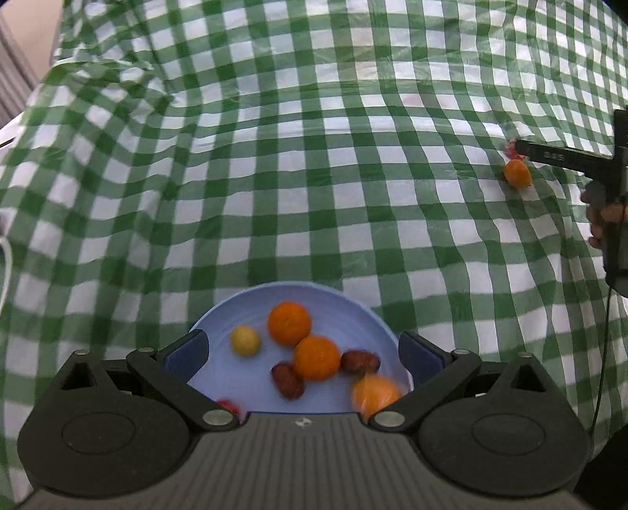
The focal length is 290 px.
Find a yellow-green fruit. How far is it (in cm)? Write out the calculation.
Pixel: (245, 339)
Edge pixels: (230, 340), (261, 340)
Apparent size = 261 − 230 = 31 px
Actual size ≈ 2.6 cm
Depth = focal length × actual size / apparent size = 290 × 2.6 / 31 = 24.3 cm
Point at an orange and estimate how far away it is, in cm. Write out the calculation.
Pixel: (317, 355)
Edge pixels: (294, 354), (340, 361)
Apparent size = √((340 − 294)² + (361 − 354)²) = 47 px
Actual size ≈ 3.6 cm
Depth = focal length × actual size / apparent size = 290 × 3.6 / 47 = 22.2 cm
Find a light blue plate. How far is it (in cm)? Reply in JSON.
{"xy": [230, 376], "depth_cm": 23.3}
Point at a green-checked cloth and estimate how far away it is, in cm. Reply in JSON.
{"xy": [199, 151], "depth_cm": 35.9}
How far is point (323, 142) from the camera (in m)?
0.347
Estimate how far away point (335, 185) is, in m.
0.318
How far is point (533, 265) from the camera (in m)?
0.253
